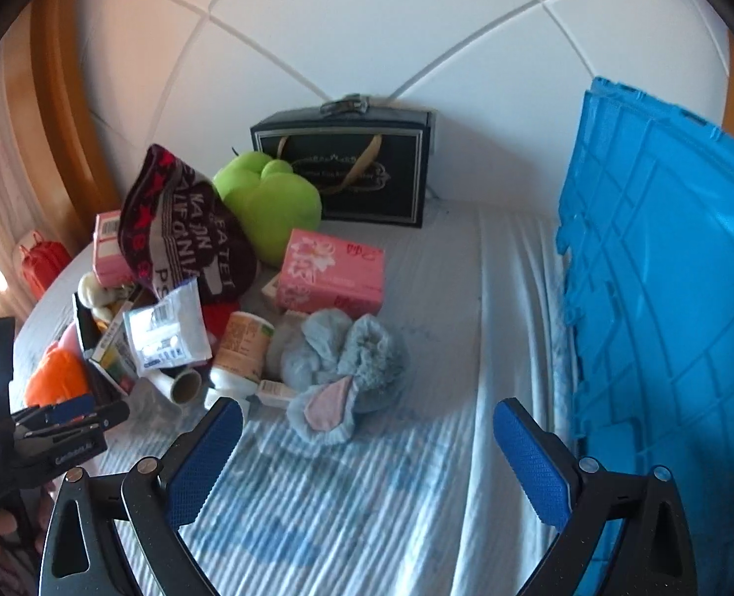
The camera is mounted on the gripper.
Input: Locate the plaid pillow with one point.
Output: not in this picture
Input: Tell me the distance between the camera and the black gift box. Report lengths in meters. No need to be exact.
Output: 0.43 m
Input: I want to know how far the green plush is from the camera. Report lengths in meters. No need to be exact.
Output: 0.36 m
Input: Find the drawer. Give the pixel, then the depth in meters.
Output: no drawer in this image
